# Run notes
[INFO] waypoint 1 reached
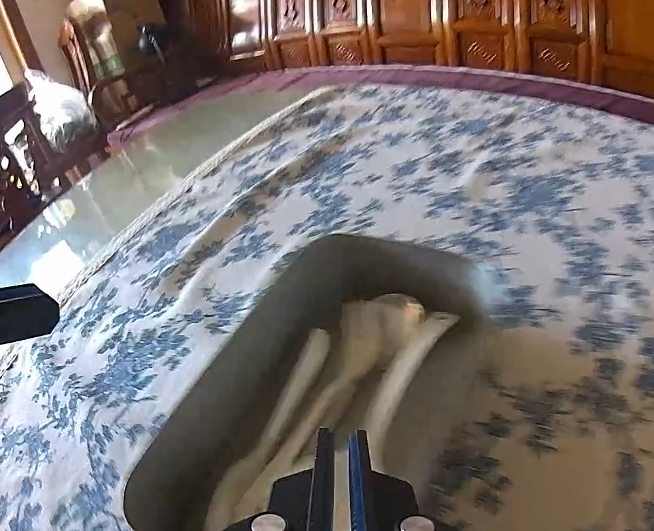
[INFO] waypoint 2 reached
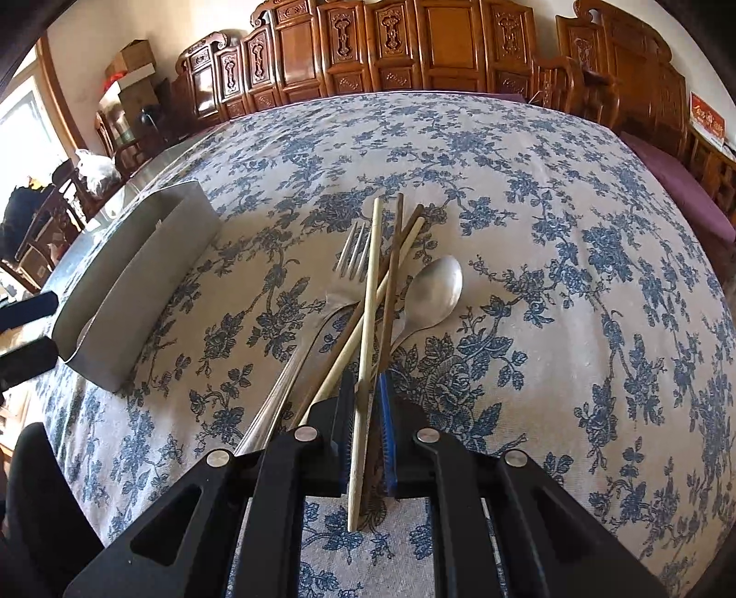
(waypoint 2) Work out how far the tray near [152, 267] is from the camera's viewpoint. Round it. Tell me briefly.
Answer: Looks like 18 centimeters.
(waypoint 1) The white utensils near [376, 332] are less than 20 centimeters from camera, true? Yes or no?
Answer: No
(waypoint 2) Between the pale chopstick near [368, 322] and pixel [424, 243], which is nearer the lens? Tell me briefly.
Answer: Looks like the pale chopstick near [368, 322].
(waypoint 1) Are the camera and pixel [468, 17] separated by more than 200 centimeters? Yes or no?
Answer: No
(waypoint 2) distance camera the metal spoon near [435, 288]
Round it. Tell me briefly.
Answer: 15 centimeters from the camera.
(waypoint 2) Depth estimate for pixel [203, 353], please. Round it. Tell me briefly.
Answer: Depth: 16 centimeters.
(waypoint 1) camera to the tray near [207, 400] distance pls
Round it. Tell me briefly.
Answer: Roughly 20 centimeters from the viewpoint.
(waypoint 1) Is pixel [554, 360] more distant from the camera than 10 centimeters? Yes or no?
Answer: Yes
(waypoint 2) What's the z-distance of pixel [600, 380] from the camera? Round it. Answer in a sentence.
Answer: It's roughly 11 centimeters from the lens.
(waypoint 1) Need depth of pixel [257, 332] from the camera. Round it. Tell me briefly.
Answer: Roughly 23 centimeters from the viewpoint.
